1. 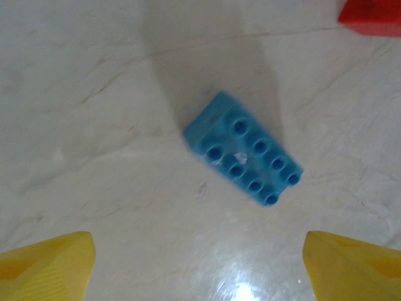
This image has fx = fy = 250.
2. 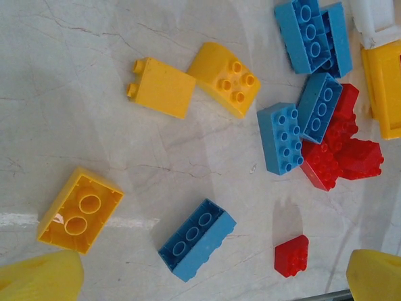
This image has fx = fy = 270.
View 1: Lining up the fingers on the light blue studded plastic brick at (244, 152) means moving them 0.022 m right and 0.020 m up.
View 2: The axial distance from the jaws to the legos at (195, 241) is 0.096 m.
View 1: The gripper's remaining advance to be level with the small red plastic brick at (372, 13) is 0.060 m.
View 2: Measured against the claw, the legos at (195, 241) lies left.
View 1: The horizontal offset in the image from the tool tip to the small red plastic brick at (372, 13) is 0.080 m right.
